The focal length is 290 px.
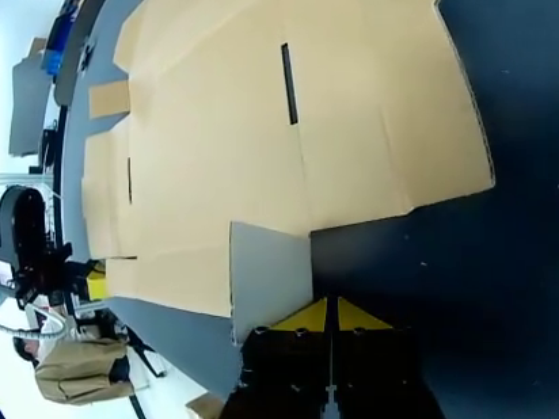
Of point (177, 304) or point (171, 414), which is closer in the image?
point (177, 304)

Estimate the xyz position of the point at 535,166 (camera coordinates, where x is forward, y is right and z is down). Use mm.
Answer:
(62, 79, -13)

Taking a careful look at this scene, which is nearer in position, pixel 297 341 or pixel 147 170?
pixel 297 341

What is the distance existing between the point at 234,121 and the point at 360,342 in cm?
12.0

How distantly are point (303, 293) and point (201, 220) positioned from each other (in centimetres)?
8.3

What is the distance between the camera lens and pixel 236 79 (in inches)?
5.69

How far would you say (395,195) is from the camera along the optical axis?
0.093 m

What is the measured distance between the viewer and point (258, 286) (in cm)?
9.3

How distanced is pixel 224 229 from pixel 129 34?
0.965ft

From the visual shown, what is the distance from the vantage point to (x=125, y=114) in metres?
0.261

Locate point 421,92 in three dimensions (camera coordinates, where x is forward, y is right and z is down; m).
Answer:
(0.084, 0.047, -0.041)

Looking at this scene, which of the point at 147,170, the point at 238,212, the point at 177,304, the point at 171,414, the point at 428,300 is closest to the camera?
the point at 428,300

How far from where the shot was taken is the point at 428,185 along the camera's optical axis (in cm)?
8.6

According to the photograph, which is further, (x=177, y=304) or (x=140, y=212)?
(x=140, y=212)

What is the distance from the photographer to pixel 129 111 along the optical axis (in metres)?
0.250

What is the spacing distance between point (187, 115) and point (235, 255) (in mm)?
123

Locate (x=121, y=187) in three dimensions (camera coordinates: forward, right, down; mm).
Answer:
(259, -163, -20)

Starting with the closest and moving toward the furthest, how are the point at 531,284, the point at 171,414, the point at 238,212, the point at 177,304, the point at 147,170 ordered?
the point at 531,284, the point at 238,212, the point at 177,304, the point at 147,170, the point at 171,414

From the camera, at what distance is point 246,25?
142 millimetres

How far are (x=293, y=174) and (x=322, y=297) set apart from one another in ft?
0.175

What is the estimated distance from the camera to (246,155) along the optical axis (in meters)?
0.140

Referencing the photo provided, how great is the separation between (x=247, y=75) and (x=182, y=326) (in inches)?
6.93

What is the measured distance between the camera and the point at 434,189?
0.084 m
